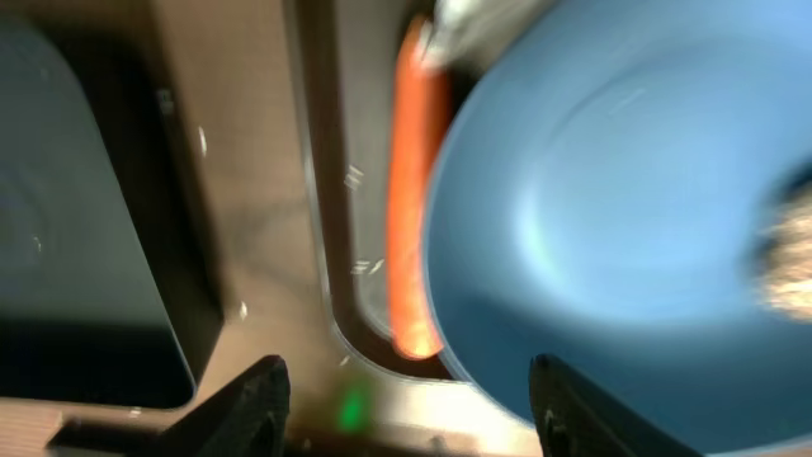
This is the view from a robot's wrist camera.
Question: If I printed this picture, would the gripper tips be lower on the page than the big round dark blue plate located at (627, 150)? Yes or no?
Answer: Yes.

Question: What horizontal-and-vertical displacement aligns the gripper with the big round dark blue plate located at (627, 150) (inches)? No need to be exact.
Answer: Approximately 3 inches right and 1 inch up.

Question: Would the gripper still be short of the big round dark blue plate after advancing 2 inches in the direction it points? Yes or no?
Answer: yes

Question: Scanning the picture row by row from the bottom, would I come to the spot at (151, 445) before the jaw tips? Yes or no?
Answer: Yes.

